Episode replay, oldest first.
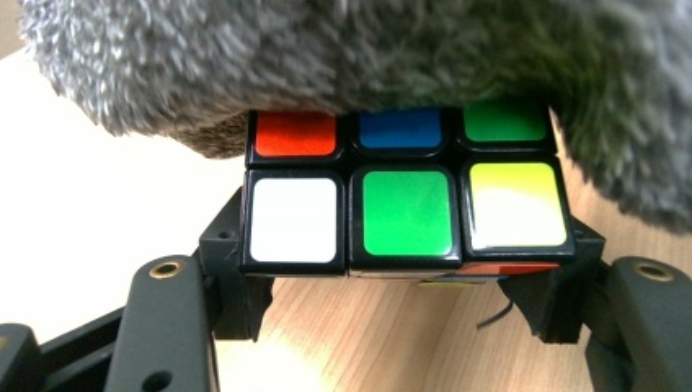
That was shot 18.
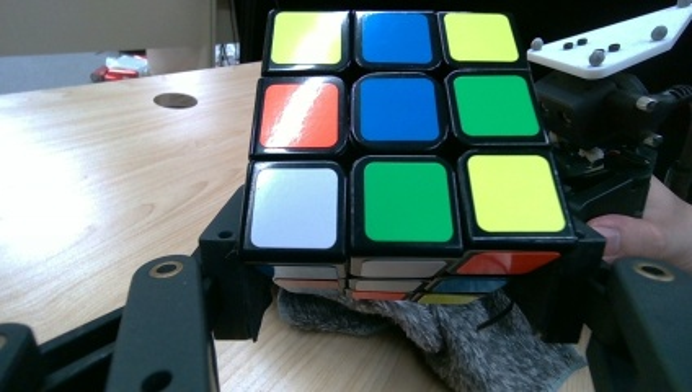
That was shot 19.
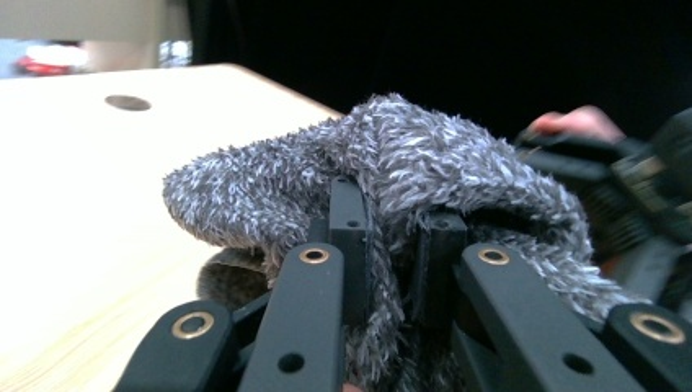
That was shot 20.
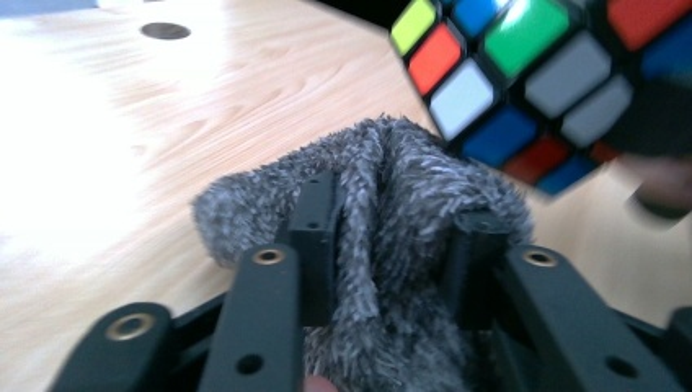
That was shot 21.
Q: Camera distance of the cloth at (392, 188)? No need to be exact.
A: roughly 9 cm
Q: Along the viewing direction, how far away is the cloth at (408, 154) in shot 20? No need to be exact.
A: roughly 9 cm
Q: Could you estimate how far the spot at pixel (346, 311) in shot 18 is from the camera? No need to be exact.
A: roughly 16 cm
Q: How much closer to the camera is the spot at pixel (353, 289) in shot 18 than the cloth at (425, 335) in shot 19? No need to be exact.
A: 3 cm
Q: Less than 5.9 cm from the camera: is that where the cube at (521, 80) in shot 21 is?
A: no
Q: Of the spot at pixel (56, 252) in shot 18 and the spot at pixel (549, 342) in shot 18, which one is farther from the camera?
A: the spot at pixel (56, 252) in shot 18
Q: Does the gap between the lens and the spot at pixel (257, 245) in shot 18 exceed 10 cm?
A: no
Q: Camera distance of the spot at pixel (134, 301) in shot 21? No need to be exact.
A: roughly 16 cm
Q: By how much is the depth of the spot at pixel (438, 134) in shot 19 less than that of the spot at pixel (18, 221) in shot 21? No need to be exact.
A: 10 cm
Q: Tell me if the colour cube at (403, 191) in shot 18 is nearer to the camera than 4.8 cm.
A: no
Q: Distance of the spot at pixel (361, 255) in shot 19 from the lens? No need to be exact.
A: roughly 7 cm
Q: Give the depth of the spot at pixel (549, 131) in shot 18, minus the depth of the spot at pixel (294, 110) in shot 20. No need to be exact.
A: -45 cm
